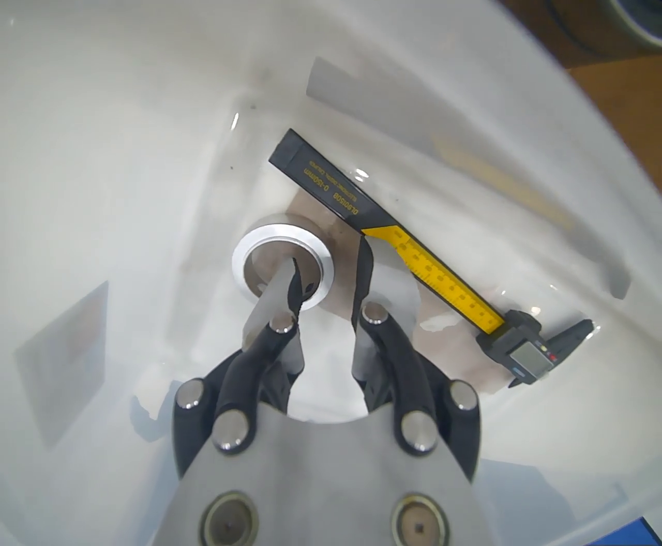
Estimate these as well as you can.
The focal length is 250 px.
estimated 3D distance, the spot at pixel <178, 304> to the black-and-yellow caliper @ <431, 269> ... 5.5 in
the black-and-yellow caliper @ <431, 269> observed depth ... 5.0 in
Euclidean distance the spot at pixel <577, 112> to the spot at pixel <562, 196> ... 1.6 in
